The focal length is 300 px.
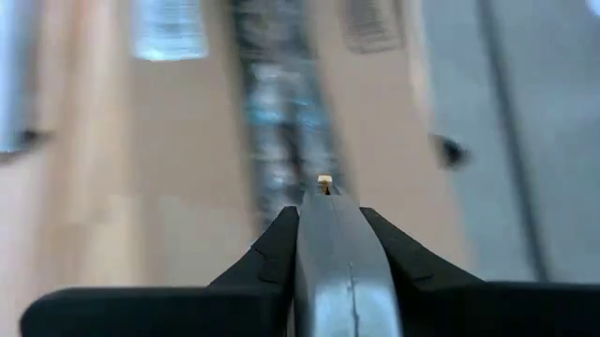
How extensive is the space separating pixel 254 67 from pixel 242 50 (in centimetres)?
2.2

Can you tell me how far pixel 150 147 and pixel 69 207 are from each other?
10.9cm

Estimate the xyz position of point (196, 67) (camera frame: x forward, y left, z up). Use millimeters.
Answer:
(280, 95, 94)

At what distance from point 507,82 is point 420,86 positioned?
1611 millimetres

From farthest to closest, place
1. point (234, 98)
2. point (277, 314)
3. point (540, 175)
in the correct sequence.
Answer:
point (540, 175) → point (234, 98) → point (277, 314)

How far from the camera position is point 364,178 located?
27.6 centimetres

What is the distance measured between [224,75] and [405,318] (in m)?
0.267

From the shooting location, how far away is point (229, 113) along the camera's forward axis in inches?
10.83

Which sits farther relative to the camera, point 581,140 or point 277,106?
point 581,140

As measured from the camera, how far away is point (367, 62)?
0.998 ft

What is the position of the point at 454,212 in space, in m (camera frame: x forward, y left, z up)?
(0.279, -0.142, -0.039)

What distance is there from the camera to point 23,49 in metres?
0.369

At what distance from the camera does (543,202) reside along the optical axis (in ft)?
4.774

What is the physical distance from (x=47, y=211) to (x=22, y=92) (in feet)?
0.483

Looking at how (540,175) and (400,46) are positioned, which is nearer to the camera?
(400,46)

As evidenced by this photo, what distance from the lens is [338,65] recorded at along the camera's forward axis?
0.981ft

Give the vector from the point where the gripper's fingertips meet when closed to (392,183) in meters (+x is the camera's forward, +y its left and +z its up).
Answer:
(0.168, -0.074, 0.006)

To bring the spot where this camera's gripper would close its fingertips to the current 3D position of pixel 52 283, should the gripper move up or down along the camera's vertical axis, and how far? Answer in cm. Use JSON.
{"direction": "down", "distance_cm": 10.2}

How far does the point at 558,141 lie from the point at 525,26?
25.42 inches

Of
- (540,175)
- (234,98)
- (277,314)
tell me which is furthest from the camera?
(540,175)

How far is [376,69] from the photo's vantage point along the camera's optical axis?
0.303 meters

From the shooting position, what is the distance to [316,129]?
28.1cm

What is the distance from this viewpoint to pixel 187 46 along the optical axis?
283 mm

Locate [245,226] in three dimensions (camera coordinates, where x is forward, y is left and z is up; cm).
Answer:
(25.7, 4.6, -4.7)

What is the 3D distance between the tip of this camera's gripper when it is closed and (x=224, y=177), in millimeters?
173

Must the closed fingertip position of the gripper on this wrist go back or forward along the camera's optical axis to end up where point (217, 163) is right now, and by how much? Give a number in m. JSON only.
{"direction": "forward", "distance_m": 0.157}

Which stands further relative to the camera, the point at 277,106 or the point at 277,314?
the point at 277,106
